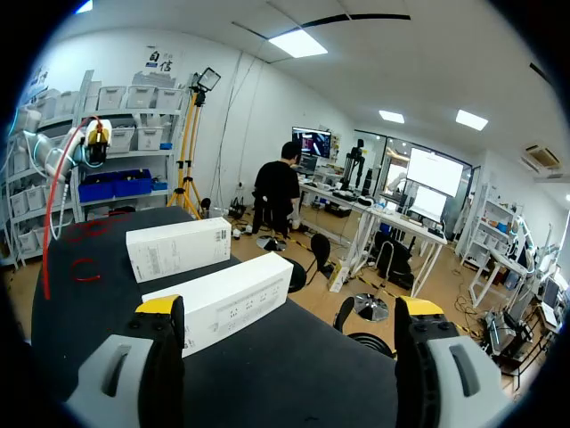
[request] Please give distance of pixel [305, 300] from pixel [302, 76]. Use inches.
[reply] about 142.7 inches
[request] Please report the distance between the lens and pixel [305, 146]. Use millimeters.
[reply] about 2479 millimeters
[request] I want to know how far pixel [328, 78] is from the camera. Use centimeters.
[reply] about 266.1 centimeters
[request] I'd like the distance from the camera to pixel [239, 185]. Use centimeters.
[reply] about 302.5 centimeters
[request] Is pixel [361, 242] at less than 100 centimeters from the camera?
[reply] no
